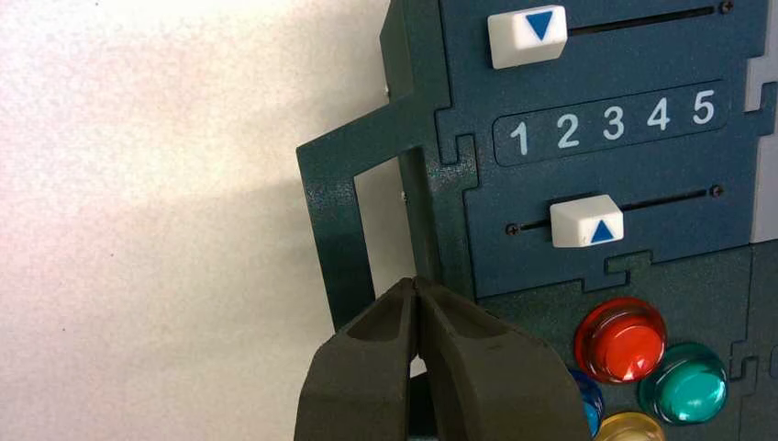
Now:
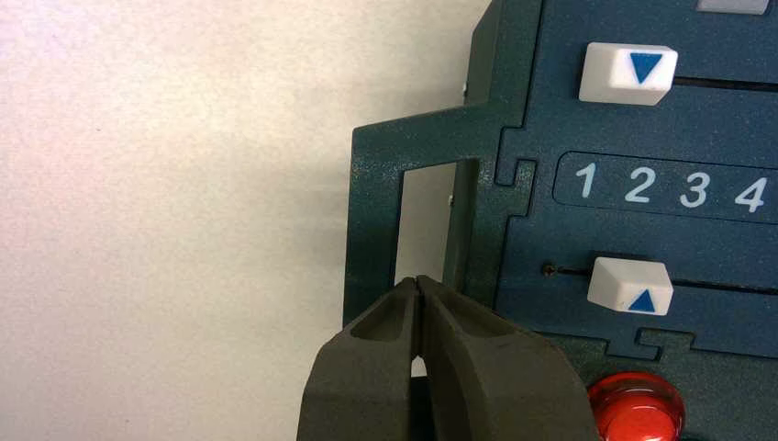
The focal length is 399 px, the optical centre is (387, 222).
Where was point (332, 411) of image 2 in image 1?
on the gripper
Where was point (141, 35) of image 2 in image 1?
out of view
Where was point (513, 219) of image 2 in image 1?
moved
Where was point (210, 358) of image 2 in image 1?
out of view
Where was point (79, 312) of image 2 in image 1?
out of view
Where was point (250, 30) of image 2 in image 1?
out of view
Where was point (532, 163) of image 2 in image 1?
moved
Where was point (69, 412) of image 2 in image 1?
out of view
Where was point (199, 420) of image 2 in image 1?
out of view
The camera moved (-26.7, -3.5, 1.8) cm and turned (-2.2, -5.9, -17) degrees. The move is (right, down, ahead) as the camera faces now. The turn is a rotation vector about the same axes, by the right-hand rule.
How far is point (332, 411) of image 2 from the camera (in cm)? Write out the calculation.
In image 1: it moves with the camera, so can't triangulate
Depth ~ 6.9 cm
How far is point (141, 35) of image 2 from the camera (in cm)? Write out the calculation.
In image 1: out of view, so can't triangulate
Depth ~ 18.5 cm
